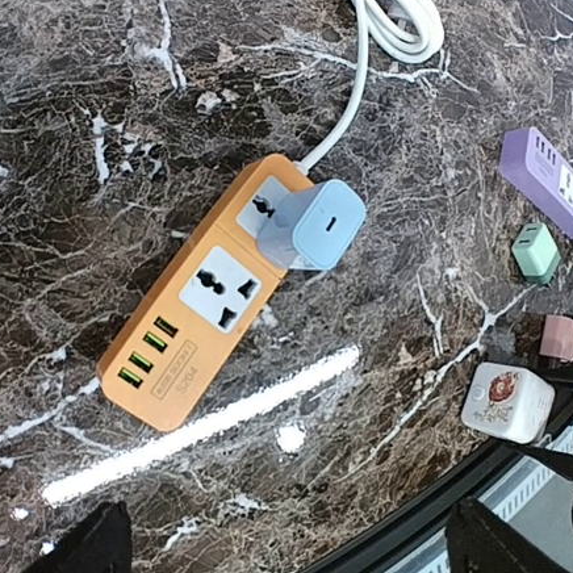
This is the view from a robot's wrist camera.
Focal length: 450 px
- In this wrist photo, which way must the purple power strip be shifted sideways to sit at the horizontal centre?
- left
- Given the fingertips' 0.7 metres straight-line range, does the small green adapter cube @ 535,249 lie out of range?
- no
